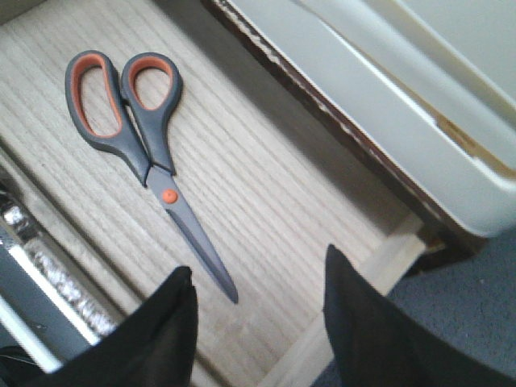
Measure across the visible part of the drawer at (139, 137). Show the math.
Actual span ~ 29.3 cm
Endpoints: (16, 18), (321, 315)
Apparent span = sqrt((321 - 16)**2 + (315 - 18)**2) = 426 px
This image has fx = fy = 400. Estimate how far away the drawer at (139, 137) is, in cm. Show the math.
Distance from the camera = focal length * actual span / apparent span = 400 * 29.3 / 426 = 27.5 cm
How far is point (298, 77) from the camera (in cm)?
19.7
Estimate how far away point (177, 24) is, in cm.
30.6
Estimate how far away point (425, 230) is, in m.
0.217
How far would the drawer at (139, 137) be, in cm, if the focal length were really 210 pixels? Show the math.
Distance from the camera = focal length * actual span / apparent span = 210 * 29.3 / 426 = 14.4 cm
